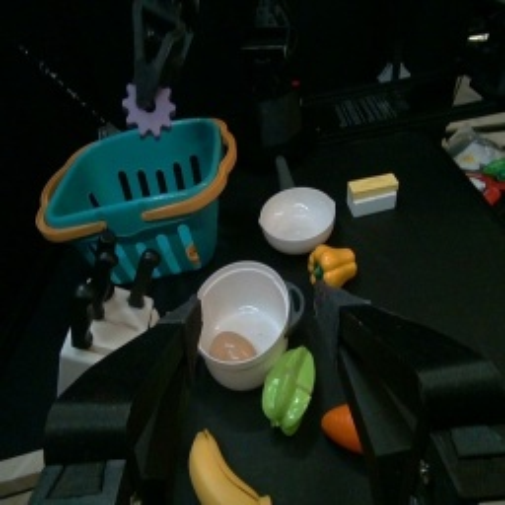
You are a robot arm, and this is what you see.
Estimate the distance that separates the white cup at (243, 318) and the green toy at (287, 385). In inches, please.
I'd say 4.6 in.

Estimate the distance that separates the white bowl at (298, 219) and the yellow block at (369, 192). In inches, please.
I'd say 4.6 in.

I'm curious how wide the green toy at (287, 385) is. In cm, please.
Looks like 4.8 cm.

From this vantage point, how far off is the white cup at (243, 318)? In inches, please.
About 16.3 in from the camera.

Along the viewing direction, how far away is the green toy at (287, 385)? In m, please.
0.314 m, roughly.

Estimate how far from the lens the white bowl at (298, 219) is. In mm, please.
514 mm from the camera.

